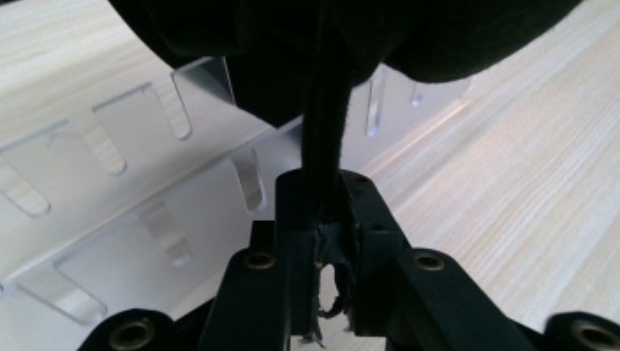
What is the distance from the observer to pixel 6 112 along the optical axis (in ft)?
0.878

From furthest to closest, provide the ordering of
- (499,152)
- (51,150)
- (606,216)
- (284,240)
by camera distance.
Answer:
(499,152)
(606,216)
(51,150)
(284,240)

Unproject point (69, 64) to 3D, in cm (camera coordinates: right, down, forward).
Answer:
(-20.0, -9.2, 30.7)

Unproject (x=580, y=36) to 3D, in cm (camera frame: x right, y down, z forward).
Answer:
(23.7, -12.2, 35.0)

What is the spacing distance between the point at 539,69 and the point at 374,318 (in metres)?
0.308

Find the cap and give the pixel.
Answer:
(356, 16)

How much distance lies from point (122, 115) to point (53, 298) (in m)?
0.098

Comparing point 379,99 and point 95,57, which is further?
point 95,57

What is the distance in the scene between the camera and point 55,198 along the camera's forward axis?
0.168 metres

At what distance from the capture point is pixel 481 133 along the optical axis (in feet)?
0.864

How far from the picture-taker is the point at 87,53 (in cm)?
31.7

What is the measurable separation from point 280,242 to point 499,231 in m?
0.172

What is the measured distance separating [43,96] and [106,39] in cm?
8.4

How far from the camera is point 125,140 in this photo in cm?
17.8

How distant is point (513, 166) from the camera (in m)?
0.244

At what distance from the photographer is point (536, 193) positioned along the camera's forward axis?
0.231 meters

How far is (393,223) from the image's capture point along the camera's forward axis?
3.27 inches

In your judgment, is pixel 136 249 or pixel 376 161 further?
pixel 376 161
